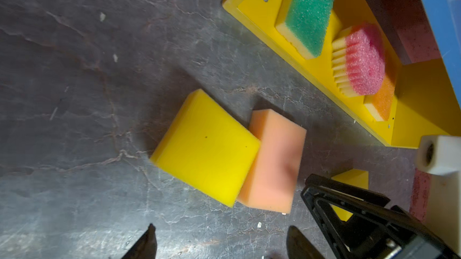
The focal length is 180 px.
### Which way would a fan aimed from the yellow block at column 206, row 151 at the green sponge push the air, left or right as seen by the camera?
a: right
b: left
a

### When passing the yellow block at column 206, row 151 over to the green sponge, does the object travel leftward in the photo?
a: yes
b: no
b

